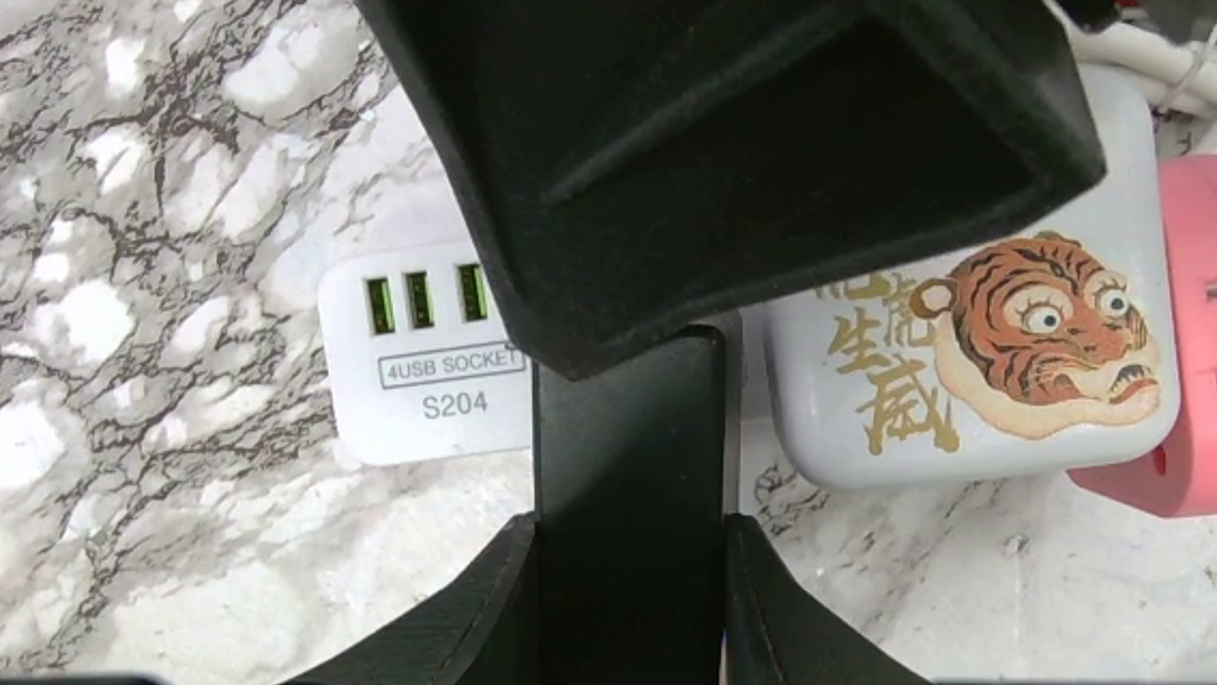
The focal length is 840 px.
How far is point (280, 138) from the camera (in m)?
0.221
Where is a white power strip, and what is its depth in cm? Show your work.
Position in the image: (432, 381)
Endpoints: (413, 250), (441, 456)
Span in the image = √((441 - 413)² + (456 - 250)²) = 208 px
Real span ≈ 4.7 cm
Depth = focal length · real span / span in the image = 840 · 4.7 / 208 = 19.0 cm
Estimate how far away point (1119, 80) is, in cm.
11.7
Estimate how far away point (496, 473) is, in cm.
22.2
